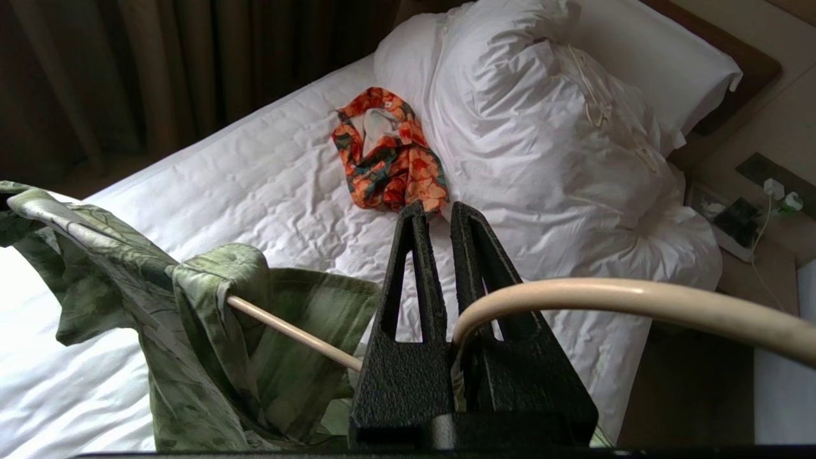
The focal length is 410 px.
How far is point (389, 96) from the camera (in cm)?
114.8
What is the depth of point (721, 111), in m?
1.248
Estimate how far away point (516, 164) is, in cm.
94.8
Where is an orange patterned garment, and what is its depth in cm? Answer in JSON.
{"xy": [395, 177], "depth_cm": 99.8}
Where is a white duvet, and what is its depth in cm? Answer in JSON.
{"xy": [247, 189], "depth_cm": 96.7}
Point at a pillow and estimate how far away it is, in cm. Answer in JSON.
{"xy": [684, 74], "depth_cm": 114.8}
